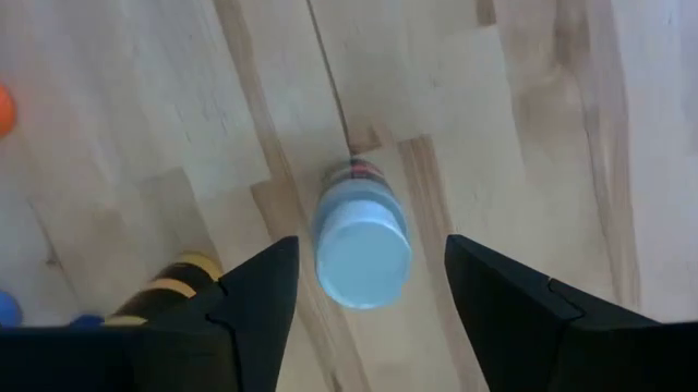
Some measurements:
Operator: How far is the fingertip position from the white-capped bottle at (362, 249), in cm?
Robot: Approximately 1.6cm.
